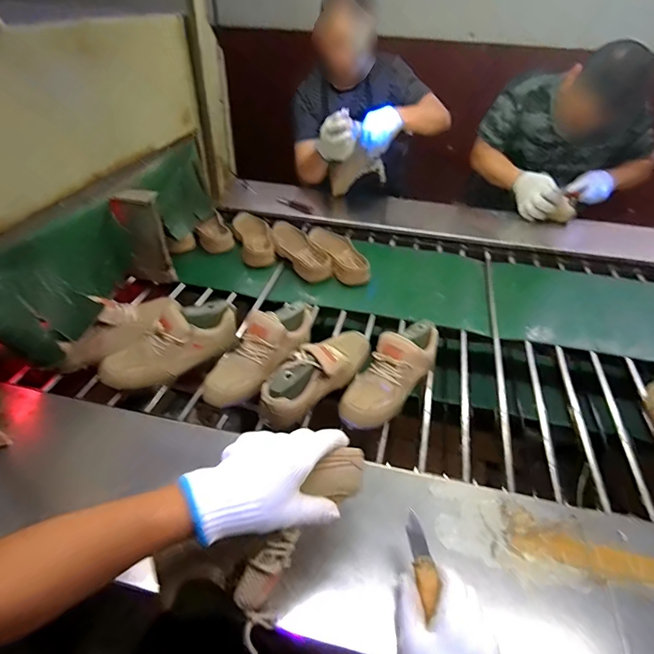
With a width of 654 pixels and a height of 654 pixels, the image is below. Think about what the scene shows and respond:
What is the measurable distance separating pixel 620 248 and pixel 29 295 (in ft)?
5.17

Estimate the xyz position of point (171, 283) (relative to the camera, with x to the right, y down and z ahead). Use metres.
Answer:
(-0.383, -0.106, 0.991)

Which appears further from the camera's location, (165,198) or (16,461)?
(165,198)

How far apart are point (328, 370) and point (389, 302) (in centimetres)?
40.2

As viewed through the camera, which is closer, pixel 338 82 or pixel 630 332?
pixel 630 332

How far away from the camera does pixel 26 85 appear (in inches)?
25.35

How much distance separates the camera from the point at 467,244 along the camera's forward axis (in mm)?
1211

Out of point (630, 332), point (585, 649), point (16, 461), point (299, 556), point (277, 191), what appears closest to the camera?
point (585, 649)

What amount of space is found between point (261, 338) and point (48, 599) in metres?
0.47

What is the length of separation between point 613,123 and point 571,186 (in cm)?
21.3

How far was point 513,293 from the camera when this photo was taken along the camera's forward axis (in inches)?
41.59

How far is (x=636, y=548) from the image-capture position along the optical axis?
532 millimetres

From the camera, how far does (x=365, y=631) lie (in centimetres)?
67.2

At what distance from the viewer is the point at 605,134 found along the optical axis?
4.212 feet

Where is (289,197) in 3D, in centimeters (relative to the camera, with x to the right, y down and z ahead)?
(-12.8, -44.0, 137.2)

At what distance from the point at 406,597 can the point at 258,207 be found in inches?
45.10

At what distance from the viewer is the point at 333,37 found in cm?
113.2

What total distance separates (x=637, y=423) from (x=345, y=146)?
1114 millimetres

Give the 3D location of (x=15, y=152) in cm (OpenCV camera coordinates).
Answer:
(-51.0, -28.5, 66.1)

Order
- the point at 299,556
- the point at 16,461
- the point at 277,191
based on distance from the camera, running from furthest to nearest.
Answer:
1. the point at 277,191
2. the point at 16,461
3. the point at 299,556

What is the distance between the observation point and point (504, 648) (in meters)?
0.45

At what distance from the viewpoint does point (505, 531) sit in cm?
55.7

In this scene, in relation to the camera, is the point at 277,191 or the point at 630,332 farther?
the point at 277,191
